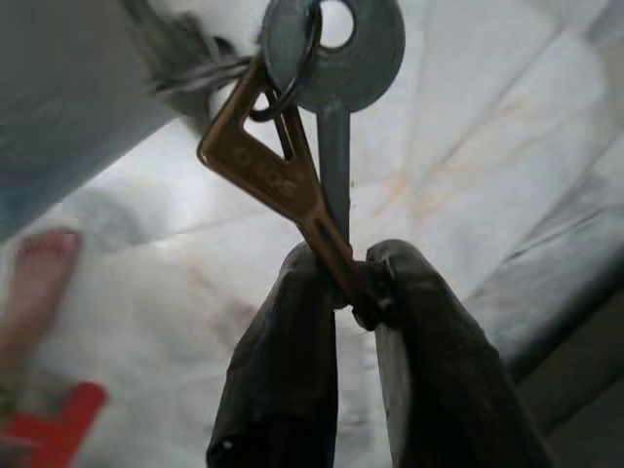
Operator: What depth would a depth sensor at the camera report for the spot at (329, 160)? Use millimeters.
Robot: It's 82 mm away.
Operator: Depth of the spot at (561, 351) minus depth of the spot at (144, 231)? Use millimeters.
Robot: The spot at (561, 351) is farther by 282 mm.
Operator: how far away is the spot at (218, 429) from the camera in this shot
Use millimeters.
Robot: It's 61 mm away.
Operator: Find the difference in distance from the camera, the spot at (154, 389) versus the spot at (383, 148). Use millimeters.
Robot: By about 184 mm.
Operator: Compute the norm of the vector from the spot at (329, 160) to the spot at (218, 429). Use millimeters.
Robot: It's about 53 mm.
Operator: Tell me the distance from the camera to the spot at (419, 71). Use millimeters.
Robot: Roughly 602 mm from the viewpoint.
